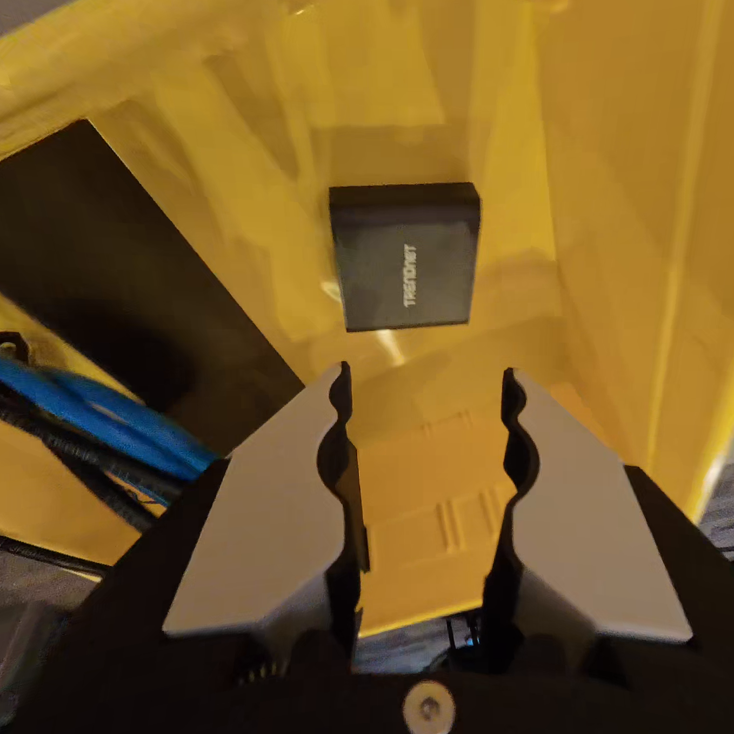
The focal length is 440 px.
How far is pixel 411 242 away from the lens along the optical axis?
154mm

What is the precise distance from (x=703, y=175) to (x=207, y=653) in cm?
11.8

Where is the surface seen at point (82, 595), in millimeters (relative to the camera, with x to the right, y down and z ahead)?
(-1202, 1004, 1980)

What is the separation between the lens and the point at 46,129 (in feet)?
0.34

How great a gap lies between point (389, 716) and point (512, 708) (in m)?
0.01

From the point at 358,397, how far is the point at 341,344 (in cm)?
3.9

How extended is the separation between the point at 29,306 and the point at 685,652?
0.444 ft

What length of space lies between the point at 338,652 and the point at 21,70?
77mm

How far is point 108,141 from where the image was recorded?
153 millimetres

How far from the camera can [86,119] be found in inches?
5.80

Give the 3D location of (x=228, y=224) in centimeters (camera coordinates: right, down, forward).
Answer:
(-4.7, -4.9, 17.1)

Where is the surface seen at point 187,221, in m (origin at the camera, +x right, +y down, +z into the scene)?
(-0.060, -0.049, 0.170)

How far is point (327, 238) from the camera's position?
0.17 m

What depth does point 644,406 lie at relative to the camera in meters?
0.15

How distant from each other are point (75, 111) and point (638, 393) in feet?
0.55

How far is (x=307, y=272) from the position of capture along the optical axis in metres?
0.18

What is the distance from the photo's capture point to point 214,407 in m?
0.15

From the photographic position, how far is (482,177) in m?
0.16
